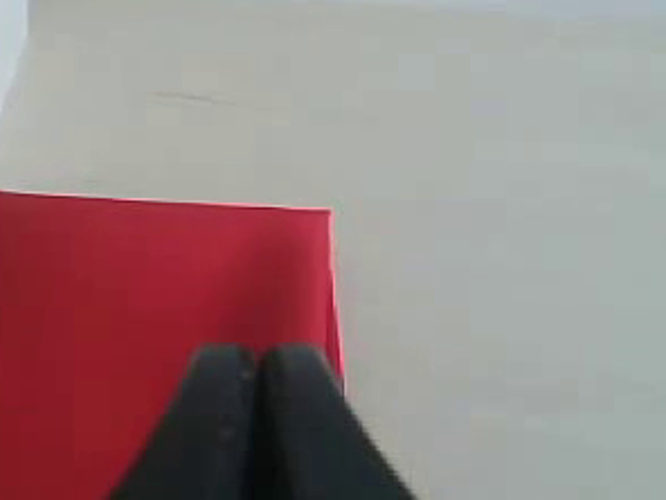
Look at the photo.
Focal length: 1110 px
farther target (pixel (473, 30), pixel (309, 208)) ... pixel (473, 30)
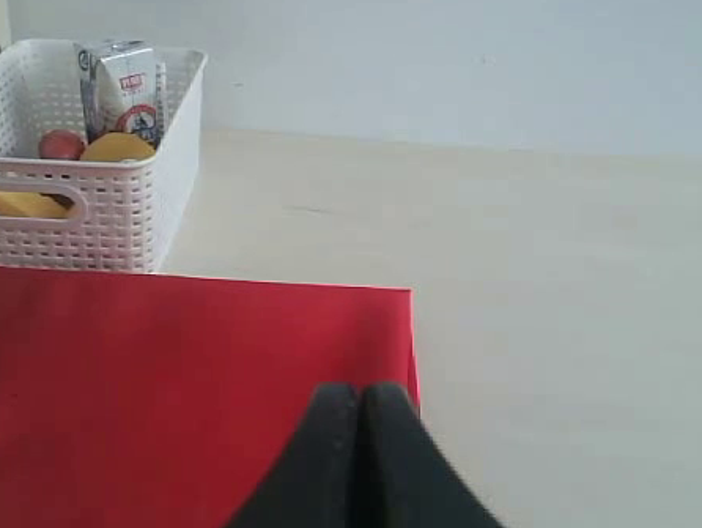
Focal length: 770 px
farther target (pixel (600, 286), pixel (298, 137)) ... pixel (298, 137)
